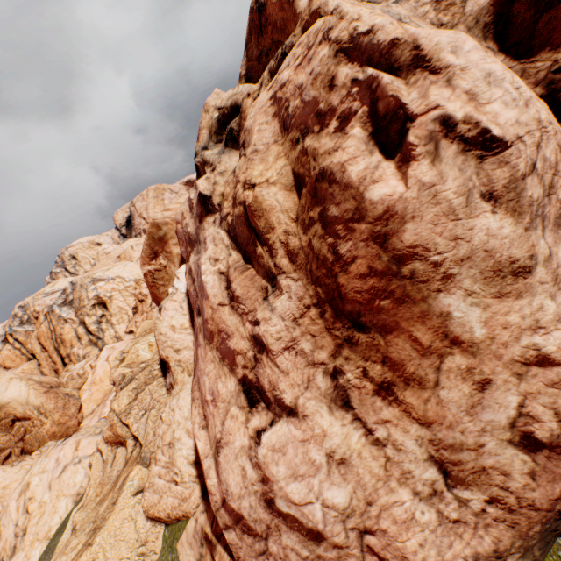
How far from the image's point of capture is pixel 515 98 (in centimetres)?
202

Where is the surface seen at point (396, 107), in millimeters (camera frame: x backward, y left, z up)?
(-2225, -921, 1373)

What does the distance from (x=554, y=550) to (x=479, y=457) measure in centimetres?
119

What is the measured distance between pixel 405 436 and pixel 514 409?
0.89 meters

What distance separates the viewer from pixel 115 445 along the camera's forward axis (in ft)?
25.2

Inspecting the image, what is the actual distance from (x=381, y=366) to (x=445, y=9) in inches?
180

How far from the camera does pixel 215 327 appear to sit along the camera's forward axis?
413 cm

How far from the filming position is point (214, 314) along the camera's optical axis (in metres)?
4.11

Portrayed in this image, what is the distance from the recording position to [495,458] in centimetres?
233

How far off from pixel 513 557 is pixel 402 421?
146 cm

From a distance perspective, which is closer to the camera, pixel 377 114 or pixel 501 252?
pixel 501 252

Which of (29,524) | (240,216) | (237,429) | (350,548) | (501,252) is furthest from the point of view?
(29,524)

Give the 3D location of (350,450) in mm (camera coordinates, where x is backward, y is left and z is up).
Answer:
(-2752, -684, -1673)

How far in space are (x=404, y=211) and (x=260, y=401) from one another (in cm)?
272

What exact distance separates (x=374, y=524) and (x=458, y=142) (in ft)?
11.3

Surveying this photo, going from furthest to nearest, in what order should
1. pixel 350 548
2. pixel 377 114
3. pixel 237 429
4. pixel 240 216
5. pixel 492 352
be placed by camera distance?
pixel 240 216
pixel 237 429
pixel 350 548
pixel 377 114
pixel 492 352

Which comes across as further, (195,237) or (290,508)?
(195,237)

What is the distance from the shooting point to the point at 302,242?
9.89 feet

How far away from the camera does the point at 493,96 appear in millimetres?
2016

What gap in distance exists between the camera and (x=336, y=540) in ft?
9.23

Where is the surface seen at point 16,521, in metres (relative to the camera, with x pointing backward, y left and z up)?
(-9.61, 9.05, -8.24)

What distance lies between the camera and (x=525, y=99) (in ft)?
6.70

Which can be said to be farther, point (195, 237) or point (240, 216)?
point (195, 237)
